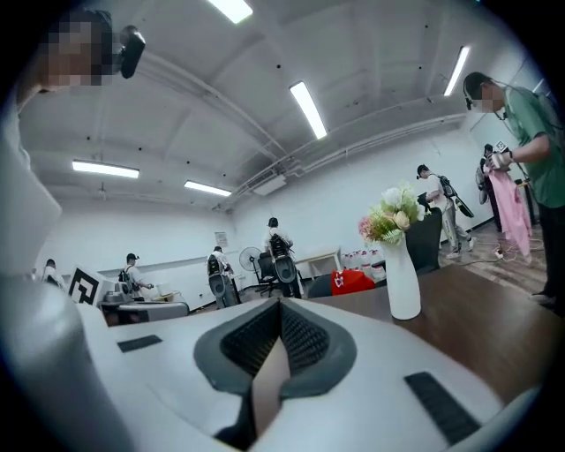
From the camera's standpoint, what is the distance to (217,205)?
3858 mm

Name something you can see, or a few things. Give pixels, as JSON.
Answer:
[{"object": "vase", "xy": [403, 285]}]

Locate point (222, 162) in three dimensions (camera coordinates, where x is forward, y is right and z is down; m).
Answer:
(2.818, -1.437, -1.647)

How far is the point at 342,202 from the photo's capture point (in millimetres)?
3008

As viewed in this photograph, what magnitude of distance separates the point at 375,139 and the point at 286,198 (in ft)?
8.800

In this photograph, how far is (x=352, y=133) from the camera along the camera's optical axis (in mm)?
2705

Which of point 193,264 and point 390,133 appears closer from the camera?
point 390,133

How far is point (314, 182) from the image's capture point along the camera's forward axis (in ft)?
11.083

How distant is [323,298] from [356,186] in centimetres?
305.8

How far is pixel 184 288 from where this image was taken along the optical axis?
2795mm

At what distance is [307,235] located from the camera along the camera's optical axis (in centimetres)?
347.8

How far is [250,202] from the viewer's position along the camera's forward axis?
14.752ft

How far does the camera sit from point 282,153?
10.612 feet

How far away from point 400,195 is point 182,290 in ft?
13.270

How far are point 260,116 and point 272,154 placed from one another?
2.964 ft

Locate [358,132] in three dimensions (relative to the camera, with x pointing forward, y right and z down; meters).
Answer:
(2.634, 1.915, -2.491)

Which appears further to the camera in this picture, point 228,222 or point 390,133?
point 228,222

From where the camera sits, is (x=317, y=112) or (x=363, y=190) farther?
(x=363, y=190)
